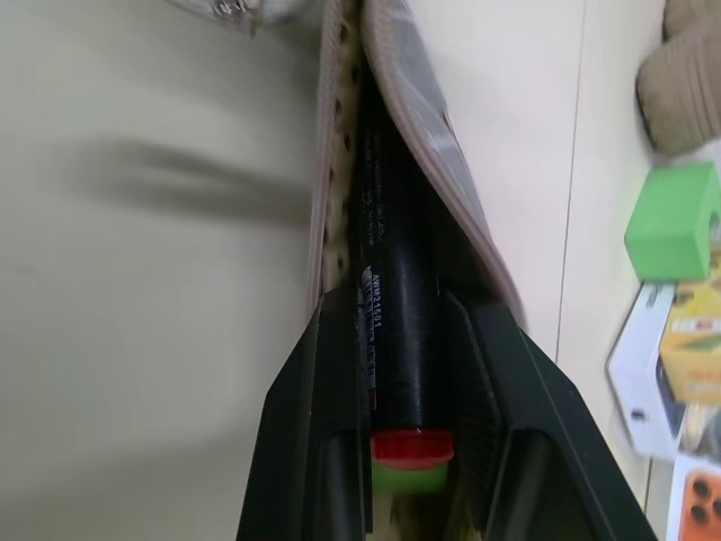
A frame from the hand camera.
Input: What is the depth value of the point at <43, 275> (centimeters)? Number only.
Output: 9.4
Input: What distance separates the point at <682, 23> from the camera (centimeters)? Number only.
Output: 40.1
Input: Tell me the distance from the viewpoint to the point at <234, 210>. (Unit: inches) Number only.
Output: 5.0
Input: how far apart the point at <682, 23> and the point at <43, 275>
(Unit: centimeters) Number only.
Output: 52.6
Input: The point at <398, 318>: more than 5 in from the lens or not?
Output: No
